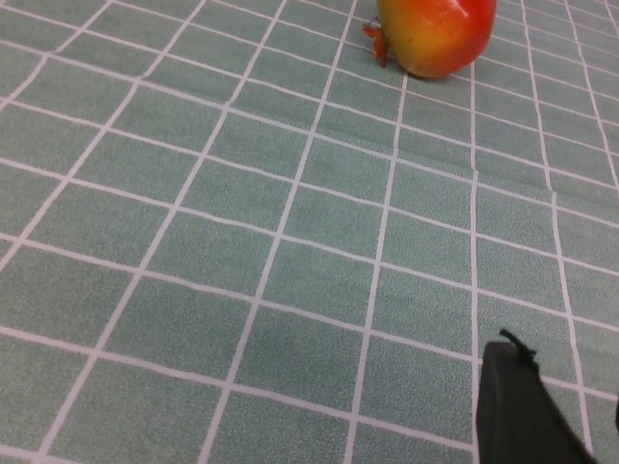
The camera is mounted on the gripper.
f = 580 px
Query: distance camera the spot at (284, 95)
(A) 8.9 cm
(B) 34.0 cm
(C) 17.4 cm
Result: (B) 34.0 cm
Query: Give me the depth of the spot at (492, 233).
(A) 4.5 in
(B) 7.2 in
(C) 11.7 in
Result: (C) 11.7 in
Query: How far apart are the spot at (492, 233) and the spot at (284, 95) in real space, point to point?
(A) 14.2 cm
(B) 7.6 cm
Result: (A) 14.2 cm
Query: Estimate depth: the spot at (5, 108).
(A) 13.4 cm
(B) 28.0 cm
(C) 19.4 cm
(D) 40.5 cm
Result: (B) 28.0 cm
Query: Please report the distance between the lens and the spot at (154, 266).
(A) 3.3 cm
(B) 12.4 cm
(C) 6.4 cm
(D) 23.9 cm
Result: (D) 23.9 cm
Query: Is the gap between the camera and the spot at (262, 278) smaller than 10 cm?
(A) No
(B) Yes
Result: (A) No
